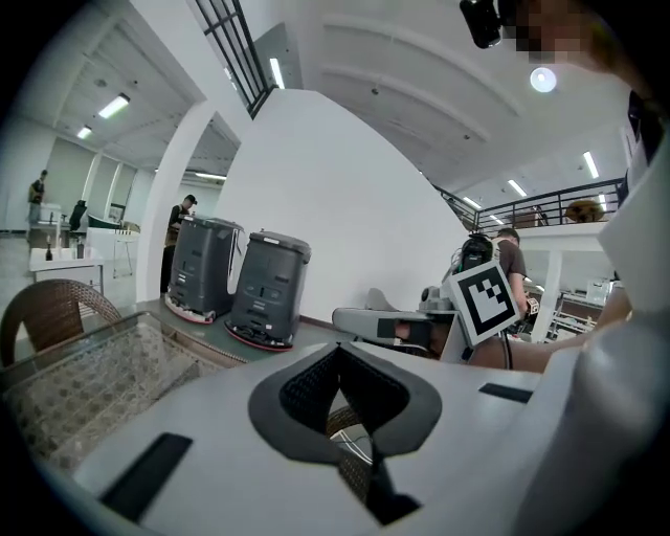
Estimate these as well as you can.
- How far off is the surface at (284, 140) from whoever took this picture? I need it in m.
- 1.81m or so.
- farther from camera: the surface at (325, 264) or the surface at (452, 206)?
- The surface at (452, 206) lies farther out.
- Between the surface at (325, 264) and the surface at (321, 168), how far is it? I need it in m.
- The distance is about 1.27m.
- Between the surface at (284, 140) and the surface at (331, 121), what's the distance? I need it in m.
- approx 0.74m
